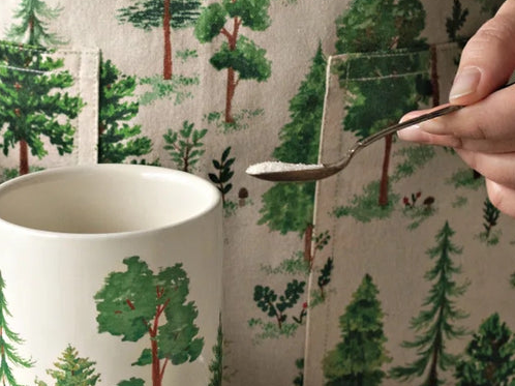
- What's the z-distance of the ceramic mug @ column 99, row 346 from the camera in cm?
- Somewhere near 62.1 cm.
